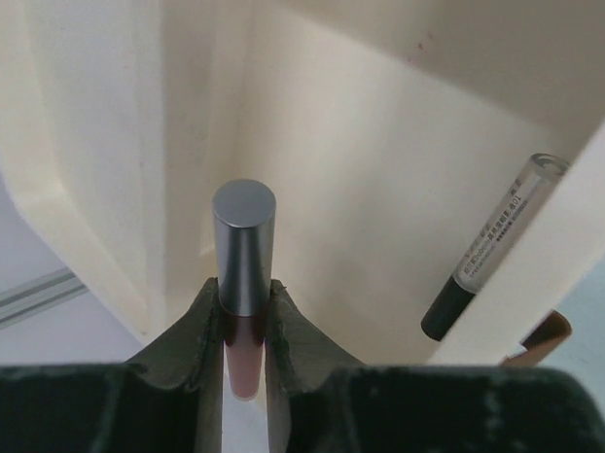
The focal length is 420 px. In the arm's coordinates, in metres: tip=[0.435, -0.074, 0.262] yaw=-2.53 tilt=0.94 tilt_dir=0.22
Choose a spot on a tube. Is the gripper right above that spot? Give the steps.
Tube: pixel (545, 169)
Going straight down, the gripper lands at: (388, 213)
Offset right in the image ~ 0.054 m
Offset up in the image ~ 0.042 m
Image right, in the arm's axes = (cos(yaw), sin(yaw)) = (cos(-2.53), sin(-2.53)) = (-0.819, -0.574)
Image up, in the arm's axes = (-sin(yaw), cos(yaw)) = (0.574, -0.819)
Move = offset right * image right + offset up * image up = 0.054 * (-0.819, -0.574) + 0.042 * (0.574, -0.819) = (-0.020, -0.065) m
Goal = tip + move = (0.435, -0.074) + (-0.020, -0.065) = (0.415, -0.139) m
Distance to move = sqrt((-0.020)**2 + (-0.065)**2) = 0.068 m
Lined up (within 0.02 m)? 0.068 >= 0.02, so no
